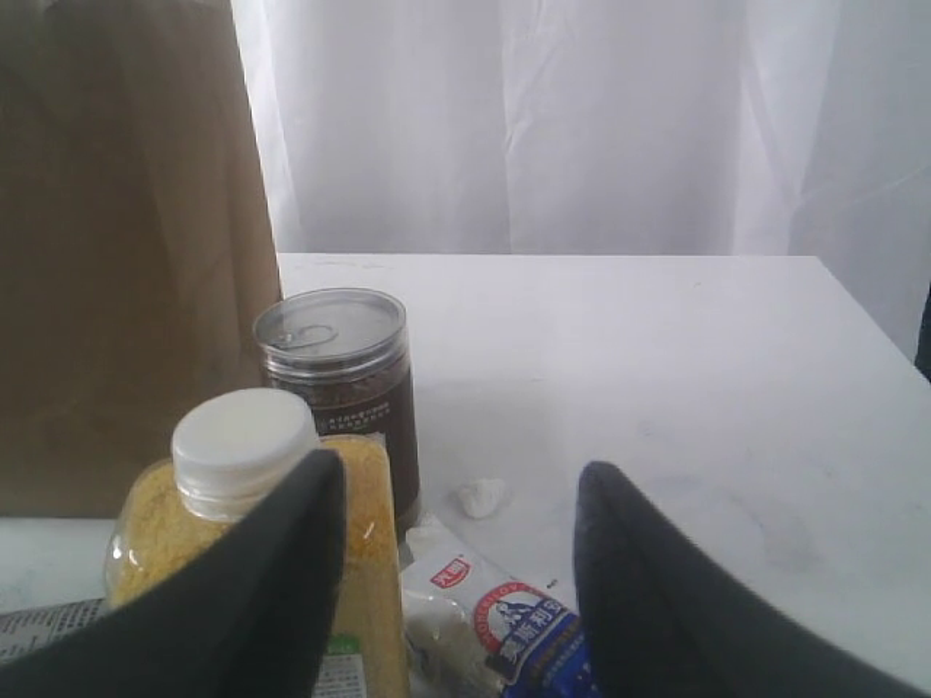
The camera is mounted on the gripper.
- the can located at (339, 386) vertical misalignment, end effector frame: 7.1 cm down
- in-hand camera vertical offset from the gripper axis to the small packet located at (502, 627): 13.6 cm down
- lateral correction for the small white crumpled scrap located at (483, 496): Right
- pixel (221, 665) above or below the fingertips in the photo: Below
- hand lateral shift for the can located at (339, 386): 5.4 cm to the left
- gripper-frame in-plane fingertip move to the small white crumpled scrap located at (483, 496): 1.4 cm to the right / 16.6 cm down
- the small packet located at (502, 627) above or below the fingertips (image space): Below
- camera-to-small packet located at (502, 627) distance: 27.6 cm
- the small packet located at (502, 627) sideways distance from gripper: 1.7 cm to the right
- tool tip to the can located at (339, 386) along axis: 19.2 cm
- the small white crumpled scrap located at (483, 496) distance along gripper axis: 24.5 cm
